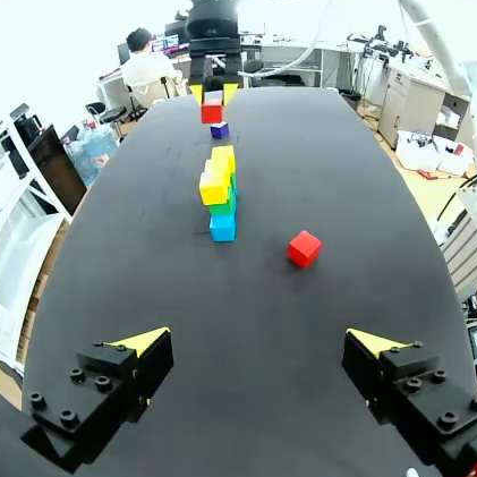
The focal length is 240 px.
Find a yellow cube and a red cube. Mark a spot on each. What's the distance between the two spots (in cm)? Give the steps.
Yellow cube: pixel (214, 189), depth ≈ 28.1 cm
Red cube: pixel (305, 248), depth ≈ 29.1 cm
Gap in the image plane ≈ 13.2 cm
Depth gap = 29.1 - 28.1 = 1.0 cm
Straight-line distance = √(gap in the image plane² + depth gap²) = √(13.2² + 1.0²) = 13.2 cm
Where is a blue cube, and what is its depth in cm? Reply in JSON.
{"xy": [221, 223], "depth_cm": 31.8}
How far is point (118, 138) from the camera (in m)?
1.951
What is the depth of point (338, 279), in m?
0.294
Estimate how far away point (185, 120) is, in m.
0.598
